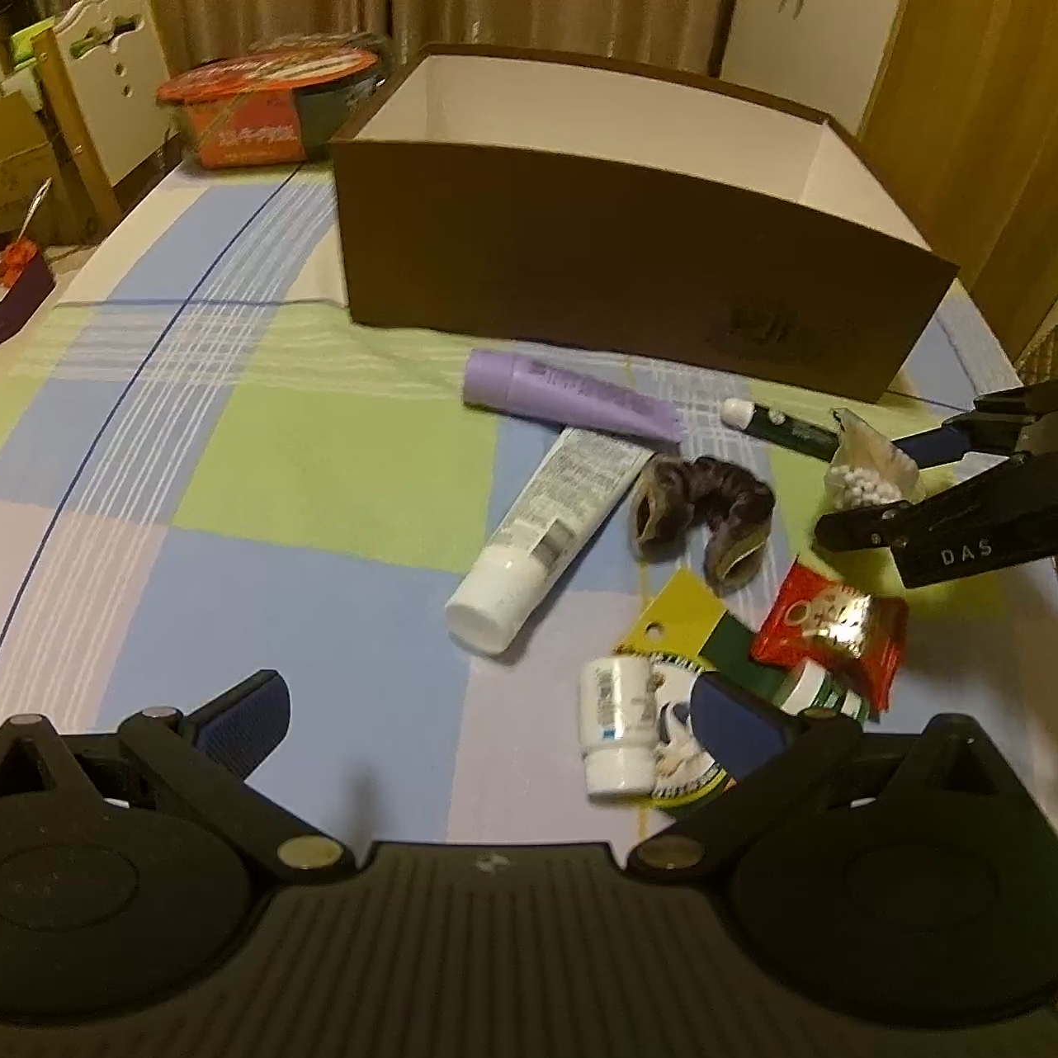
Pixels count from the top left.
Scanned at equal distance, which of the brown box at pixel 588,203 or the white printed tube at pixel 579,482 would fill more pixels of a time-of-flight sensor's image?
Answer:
the brown box
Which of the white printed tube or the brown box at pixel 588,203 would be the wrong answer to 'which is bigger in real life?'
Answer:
the white printed tube
